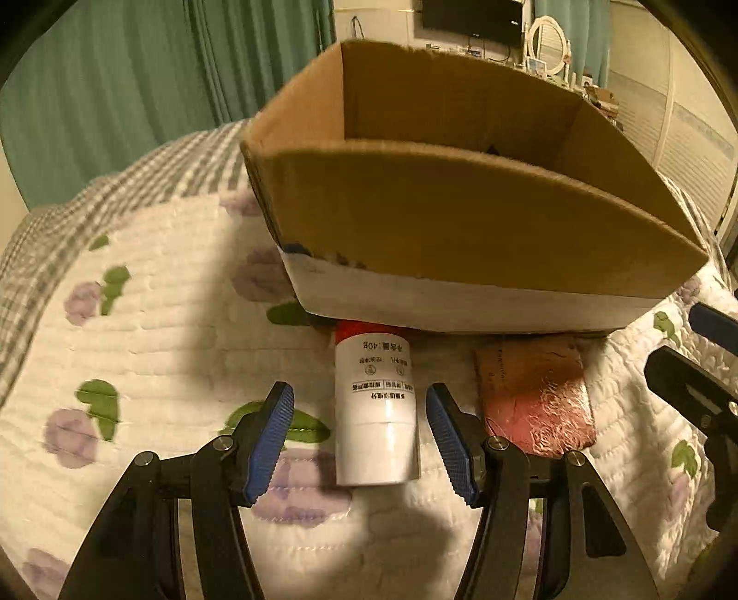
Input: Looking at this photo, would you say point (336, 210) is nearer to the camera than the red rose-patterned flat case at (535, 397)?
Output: yes
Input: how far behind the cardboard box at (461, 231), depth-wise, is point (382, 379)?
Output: Depth difference is 1.5 in.
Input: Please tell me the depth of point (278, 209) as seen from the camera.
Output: It's 2.7 in away.
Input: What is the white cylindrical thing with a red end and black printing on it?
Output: It is a small white bottle or canister with a red cap and a printed label.
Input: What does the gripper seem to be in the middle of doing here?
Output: Reaching to pick something up
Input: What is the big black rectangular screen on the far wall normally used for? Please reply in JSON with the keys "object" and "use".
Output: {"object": "television", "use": "watching shows and videos"}
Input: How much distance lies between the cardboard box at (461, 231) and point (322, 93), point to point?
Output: approx 4.4 in
